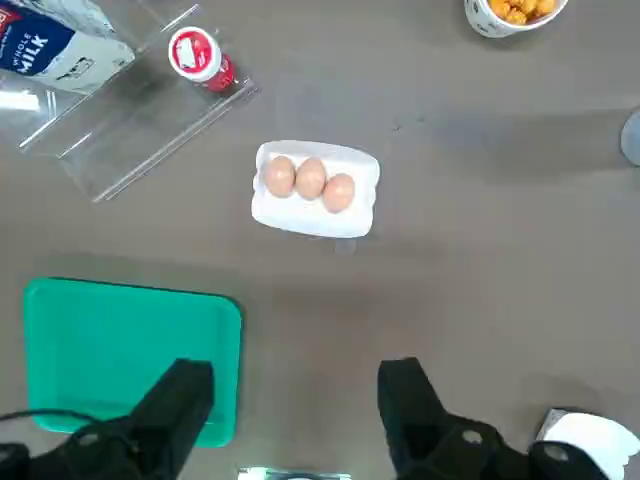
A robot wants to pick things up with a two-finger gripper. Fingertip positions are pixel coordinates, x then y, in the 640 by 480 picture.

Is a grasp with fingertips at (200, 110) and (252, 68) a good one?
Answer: No

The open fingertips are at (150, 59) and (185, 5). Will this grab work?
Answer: No

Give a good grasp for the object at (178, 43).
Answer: [[183, 86], [220, 34]]

